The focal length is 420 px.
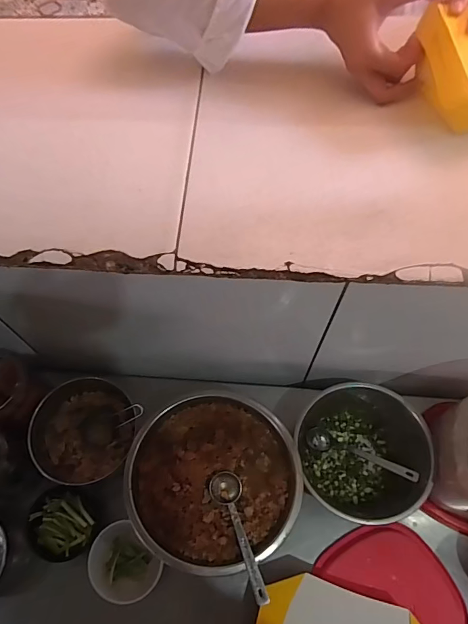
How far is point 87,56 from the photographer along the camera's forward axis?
545mm

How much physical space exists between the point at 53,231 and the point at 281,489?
0.398 meters

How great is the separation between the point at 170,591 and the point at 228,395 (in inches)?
12.86

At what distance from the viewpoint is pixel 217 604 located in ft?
2.113

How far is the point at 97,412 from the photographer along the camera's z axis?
59.2cm

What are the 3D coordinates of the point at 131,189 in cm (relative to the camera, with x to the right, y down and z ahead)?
(-11.1, -12.9, 46.1)

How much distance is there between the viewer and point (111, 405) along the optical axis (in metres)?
0.595

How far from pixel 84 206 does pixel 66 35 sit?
0.260 metres

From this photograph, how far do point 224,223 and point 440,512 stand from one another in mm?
477

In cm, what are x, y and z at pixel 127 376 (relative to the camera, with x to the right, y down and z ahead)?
(-16.8, 10.3, 64.3)

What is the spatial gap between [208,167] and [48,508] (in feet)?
1.560

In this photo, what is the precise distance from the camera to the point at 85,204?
459mm

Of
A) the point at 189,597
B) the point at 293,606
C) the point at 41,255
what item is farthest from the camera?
the point at 189,597

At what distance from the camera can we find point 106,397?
601mm

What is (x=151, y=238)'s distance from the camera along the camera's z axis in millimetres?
422

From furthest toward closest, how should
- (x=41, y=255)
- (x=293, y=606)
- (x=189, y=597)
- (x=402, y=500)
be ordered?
(x=189, y=597)
(x=402, y=500)
(x=293, y=606)
(x=41, y=255)

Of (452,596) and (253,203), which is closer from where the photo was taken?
(253,203)

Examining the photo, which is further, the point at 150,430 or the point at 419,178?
the point at 150,430

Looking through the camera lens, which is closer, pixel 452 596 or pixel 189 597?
pixel 452 596

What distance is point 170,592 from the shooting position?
1.943 ft

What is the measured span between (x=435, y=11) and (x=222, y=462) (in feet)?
1.715

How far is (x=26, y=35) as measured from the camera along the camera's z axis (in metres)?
0.565

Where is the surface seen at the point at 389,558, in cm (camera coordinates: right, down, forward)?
(19.9, 32.0, 52.5)
